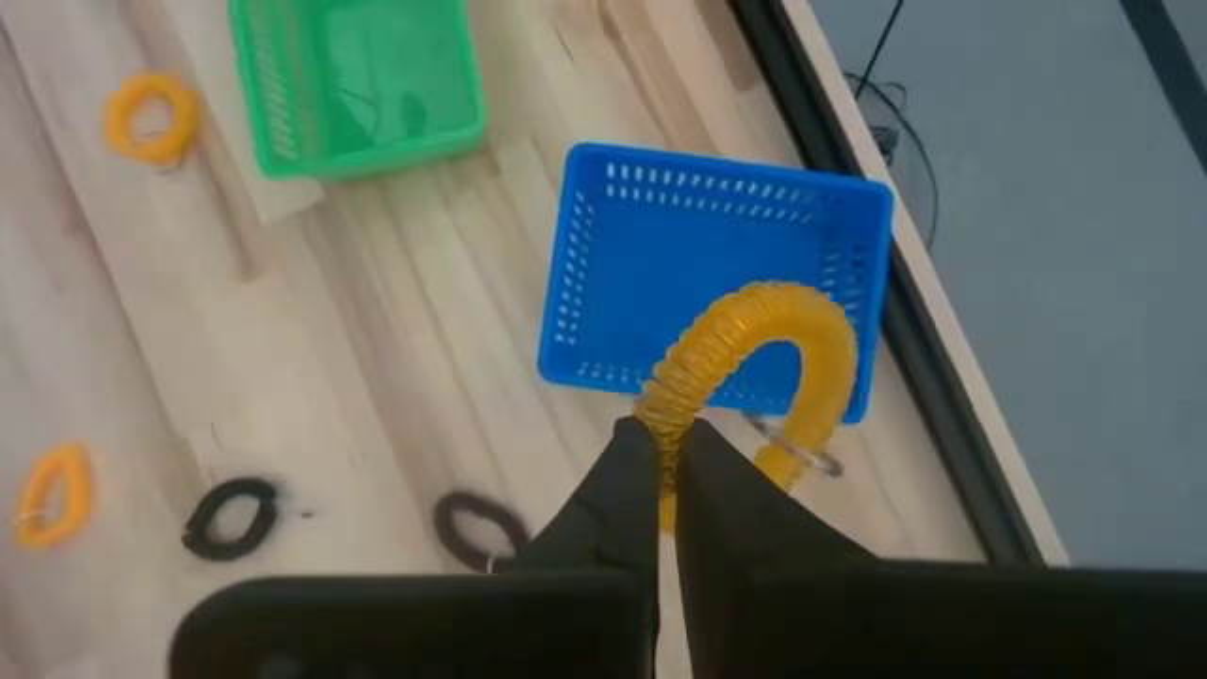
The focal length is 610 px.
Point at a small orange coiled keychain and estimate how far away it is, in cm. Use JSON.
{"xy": [161, 149], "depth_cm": 34.9}
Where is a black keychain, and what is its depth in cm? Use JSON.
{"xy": [249, 487], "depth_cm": 33.9}
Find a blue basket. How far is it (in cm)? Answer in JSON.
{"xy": [685, 225], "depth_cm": 33.6}
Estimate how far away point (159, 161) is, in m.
0.35
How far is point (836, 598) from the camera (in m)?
0.04
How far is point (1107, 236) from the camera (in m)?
1.17
